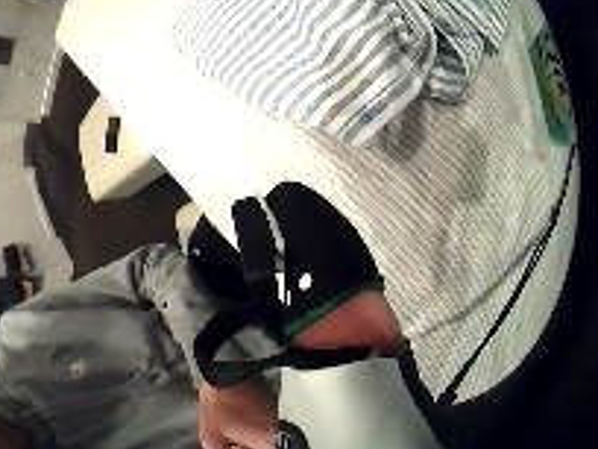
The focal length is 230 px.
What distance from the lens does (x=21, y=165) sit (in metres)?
1.341

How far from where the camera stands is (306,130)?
175mm

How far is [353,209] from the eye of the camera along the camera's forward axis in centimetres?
18.4

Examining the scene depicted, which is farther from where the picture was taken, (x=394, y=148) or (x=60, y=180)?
(x=60, y=180)

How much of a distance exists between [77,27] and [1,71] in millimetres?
2272

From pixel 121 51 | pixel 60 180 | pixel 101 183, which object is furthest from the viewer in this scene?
pixel 60 180

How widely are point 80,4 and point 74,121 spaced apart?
1.699m

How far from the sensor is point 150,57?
0.619ft

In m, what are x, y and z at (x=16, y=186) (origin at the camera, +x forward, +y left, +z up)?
(1.221, 3.254, 0.277)

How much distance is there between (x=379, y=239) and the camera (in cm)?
18.4

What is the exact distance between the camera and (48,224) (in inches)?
56.09

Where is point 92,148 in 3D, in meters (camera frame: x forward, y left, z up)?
(0.668, 0.882, 0.321)

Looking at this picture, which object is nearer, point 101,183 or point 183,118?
point 183,118

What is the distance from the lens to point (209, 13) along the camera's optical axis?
5.55 inches

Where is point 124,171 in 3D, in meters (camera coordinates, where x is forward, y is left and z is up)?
(0.645, 0.624, 0.182)

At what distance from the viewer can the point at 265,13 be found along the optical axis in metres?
0.131

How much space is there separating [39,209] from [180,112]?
9.743 ft

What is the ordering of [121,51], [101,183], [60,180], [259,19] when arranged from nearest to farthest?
[259,19] → [121,51] → [101,183] → [60,180]

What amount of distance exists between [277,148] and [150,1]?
0.283 metres

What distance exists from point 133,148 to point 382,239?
0.797 m

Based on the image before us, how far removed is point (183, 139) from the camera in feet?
0.676

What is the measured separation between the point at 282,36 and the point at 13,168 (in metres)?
3.685

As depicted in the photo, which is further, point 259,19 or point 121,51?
point 121,51
